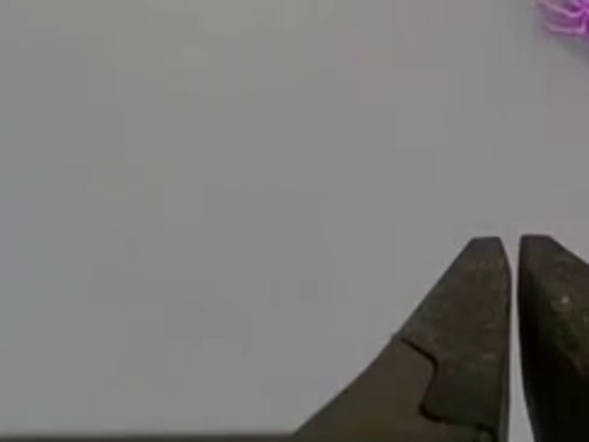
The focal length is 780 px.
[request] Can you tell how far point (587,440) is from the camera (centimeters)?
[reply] 7.2 cm
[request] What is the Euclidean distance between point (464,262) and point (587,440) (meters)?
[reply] 0.029 m
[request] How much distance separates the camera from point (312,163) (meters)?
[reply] 0.205 m
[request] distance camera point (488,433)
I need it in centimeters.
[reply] 6.0 cm
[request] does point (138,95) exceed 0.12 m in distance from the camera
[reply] yes
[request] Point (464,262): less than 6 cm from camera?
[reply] no
